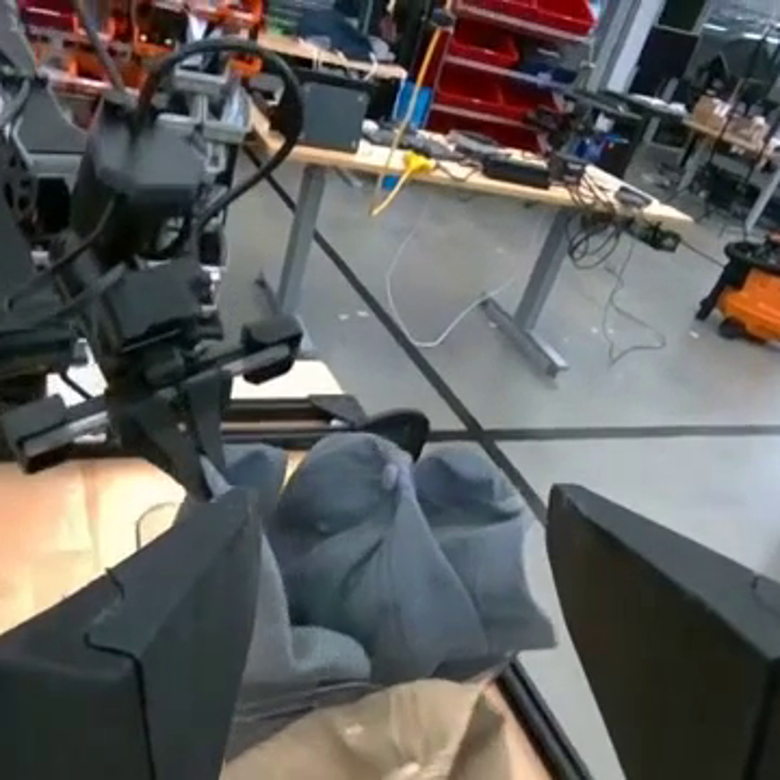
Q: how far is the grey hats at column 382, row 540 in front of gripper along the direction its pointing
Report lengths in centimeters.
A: About 27 cm.
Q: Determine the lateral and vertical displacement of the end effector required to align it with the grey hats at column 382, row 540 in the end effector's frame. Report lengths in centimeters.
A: Right 2 cm, down 18 cm.
